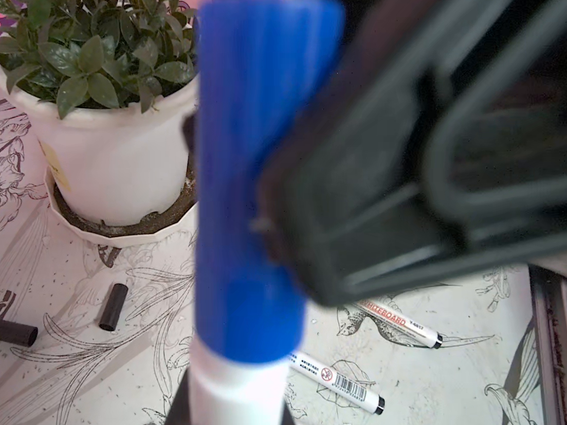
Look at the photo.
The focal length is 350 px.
[INFO] camera range gap the spot at <517, 370> over the spot at <151, 25>: 0.130 meters
[INFO] dist the spot at <441, 414> to the spot at <151, 25>: 0.354 meters
[INFO] the spot at <441, 414> depth value: 0.308 meters
[INFO] spatial distance the spot at <28, 282> to the spot at <517, 370>: 0.434 meters
